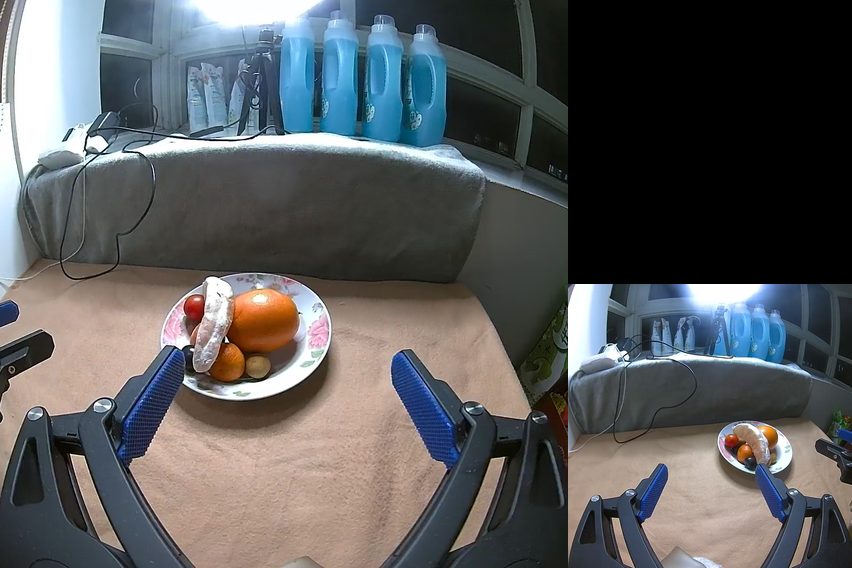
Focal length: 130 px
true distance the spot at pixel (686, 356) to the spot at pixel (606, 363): 22.1 centimetres.
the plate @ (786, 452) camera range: 27.0 centimetres.
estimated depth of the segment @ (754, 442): 24.7 centimetres.
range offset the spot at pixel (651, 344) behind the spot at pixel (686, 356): 33.0 centimetres.
